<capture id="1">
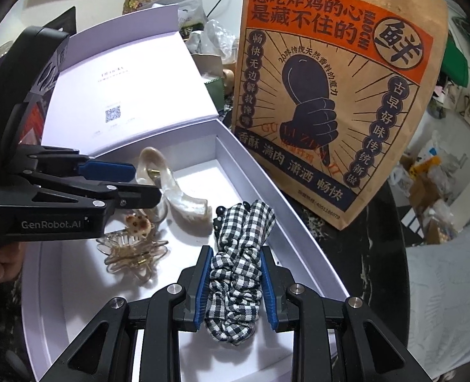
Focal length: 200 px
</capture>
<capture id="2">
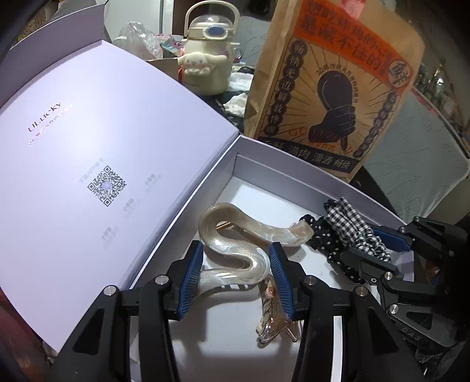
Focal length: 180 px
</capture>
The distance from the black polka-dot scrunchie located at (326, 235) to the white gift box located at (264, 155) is 92 millimeters.
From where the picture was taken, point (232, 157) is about 161 millimeters away.
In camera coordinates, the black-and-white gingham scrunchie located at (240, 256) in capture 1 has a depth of 106 millimeters.
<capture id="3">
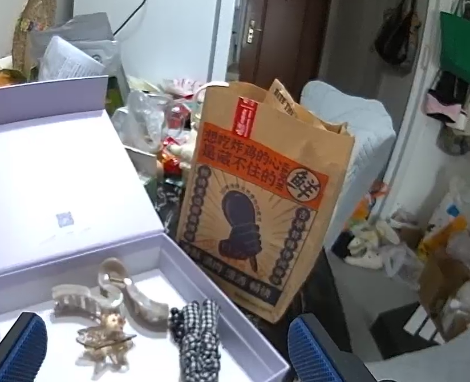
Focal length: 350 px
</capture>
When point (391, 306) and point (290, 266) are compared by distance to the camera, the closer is point (290, 266).
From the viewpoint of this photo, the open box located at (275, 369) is 287 millimeters away.
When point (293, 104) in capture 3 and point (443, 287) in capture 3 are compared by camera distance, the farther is point (443, 287) in capture 3.
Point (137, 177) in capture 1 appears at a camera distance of 167 millimeters.
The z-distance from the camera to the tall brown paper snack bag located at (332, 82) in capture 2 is 116 millimeters.
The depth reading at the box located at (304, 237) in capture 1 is 116 millimeters.
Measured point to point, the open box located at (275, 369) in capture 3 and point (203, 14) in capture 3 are 977 millimeters apart.
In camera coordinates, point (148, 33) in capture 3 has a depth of 976 millimeters.
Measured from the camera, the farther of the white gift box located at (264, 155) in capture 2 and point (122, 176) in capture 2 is the white gift box located at (264, 155) in capture 2.
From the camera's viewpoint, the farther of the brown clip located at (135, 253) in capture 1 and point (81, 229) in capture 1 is the brown clip located at (135, 253) in capture 1.
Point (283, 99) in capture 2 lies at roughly 136 millimeters from the camera.
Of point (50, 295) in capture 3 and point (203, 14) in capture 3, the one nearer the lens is point (50, 295) in capture 3.
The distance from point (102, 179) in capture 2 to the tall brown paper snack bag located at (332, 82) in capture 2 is 188 millimeters.
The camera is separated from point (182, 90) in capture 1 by 197 millimeters.
